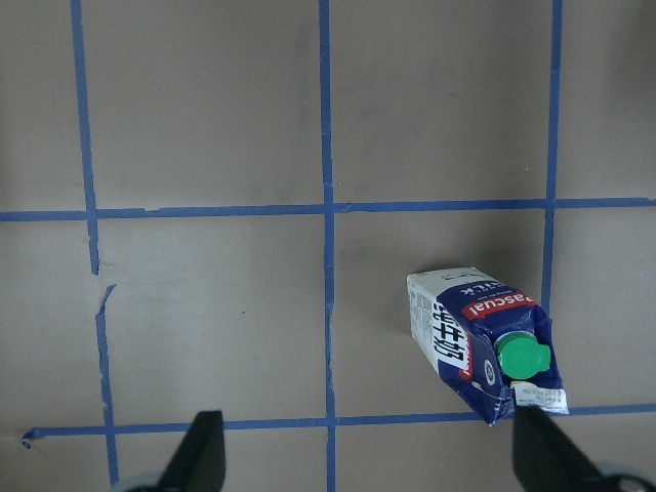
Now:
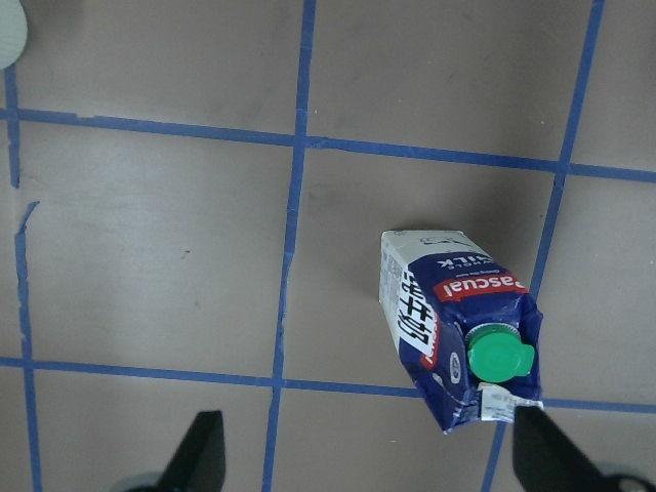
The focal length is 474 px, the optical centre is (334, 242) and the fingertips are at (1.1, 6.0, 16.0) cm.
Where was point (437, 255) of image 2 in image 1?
[459, 286]
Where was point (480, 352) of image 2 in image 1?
[507, 355]
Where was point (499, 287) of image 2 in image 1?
[514, 303]
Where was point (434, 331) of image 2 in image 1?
[466, 348]
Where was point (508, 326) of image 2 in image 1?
[526, 332]
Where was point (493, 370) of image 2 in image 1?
[520, 369]
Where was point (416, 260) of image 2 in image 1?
[442, 292]
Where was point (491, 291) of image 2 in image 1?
[508, 307]
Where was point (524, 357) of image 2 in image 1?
[542, 355]
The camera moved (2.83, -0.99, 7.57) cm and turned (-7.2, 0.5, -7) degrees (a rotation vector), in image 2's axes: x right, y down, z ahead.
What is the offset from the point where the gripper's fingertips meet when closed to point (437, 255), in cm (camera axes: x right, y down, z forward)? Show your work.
Same point in image 1: (459, 286)
Lens distortion: small
With the camera's turn undone = (459, 286) rotated by (7.2, -0.5, 7) degrees = (451, 241)
Parallax in x = 451 - 437 = 14 px
Pixels from centre = 451 - 334 = 117 px
Depth = (focal length · move right - pixels from centre · move ahead) / parallax = (474 · 2.83 - 117 · 7.57) / 14 = (1341.42 - 885.69) / 14 = 455.73 / 14 = 32.6 cm
Right of the camera = (x - centre x) · depth / focal length = (437 - 334) · 32.6 / 474 = 7.1 cm
Down from the camera = (y - centre y) · depth / focal length = (255 - 242) · 32.6 / 474 = 0.9 cm
Offset = (right, down, depth) - fingertips = (7.1, 0.9, 32.6) - (1.1, 6.0, 16.0) = (6.0, -5.1, 16.6) cm
Between the fingers? no
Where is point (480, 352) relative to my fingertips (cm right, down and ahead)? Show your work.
Same point in image 1: (507, 355)
Lens distortion: small
With the camera's turn undone = (507, 355) rotated by (7.2, -0.5, 7) degrees = (487, 313)
Parallax in y = 313 - 352 = -39 px
Pixels from centre = 313 - 242 = 71 px
Depth = (focal length · move down - pixels from centre · move ahead) / parallax = (474 · (-0.99) - 71 · 7.57) / (-39) = (-469.26 - 537.47) / (-39) = -1006.73 / (-39) = 25.8 cm
Right of the camera = (x - centre x) · depth / focal length = (480 - 334) · 25.8 / 474 = 7.9 cm
Down from the camera = (y - centre y) · depth / focal length = (352 - 242) · 25.8 / 474 = 6.0 cm
Offset = (right, down, depth) - fingertips = (7.9, 6.0, 25.8) - (1.1, 6.0, 16.0) = (6.8, 0.0, 9.8) cm
Between the fingers? no
